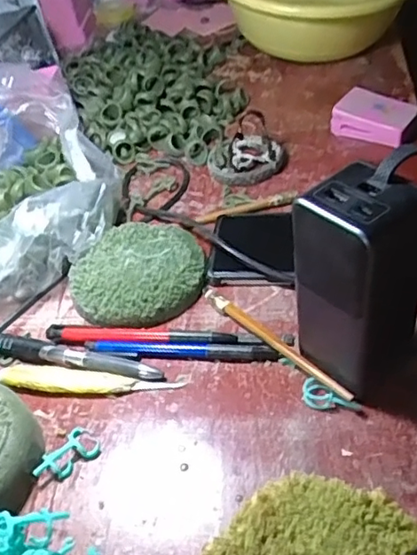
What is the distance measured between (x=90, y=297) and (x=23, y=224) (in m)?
0.07

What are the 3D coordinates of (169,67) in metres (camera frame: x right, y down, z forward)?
(-0.045, -0.238, 0.692)

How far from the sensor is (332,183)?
301 mm

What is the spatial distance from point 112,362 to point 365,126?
0.33 metres

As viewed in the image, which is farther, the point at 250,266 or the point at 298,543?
the point at 250,266

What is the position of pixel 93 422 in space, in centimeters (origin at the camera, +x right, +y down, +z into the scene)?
(-7.6, 9.5, 37.5)

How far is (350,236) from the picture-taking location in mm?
278

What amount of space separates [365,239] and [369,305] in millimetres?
49

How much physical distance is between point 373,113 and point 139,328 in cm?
31.0

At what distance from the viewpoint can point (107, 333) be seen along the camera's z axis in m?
0.42

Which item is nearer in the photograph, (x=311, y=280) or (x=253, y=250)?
(x=311, y=280)

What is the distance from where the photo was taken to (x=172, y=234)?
0.47 meters

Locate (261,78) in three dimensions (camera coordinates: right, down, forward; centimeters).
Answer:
(6.1, -23.1, 70.8)

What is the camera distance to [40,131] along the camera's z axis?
0.59 meters

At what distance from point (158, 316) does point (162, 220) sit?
12.3 centimetres

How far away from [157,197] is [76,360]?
19.9cm

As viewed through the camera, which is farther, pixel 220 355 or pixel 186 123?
pixel 186 123

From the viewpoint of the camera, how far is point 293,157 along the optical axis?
0.56m

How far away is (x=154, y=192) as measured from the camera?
0.55 meters

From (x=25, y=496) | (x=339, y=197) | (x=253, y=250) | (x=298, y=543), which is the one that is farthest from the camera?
(x=253, y=250)

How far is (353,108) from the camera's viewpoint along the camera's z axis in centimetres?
57.0

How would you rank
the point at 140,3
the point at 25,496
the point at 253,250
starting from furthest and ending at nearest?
the point at 140,3
the point at 253,250
the point at 25,496

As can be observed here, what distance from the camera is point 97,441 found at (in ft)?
1.19
